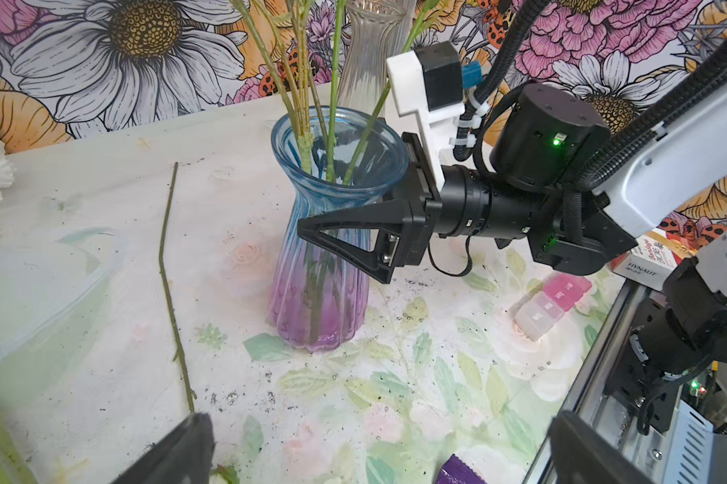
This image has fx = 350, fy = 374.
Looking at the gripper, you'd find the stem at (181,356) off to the left in this shot.
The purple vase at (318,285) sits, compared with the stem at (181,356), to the right in the photo.
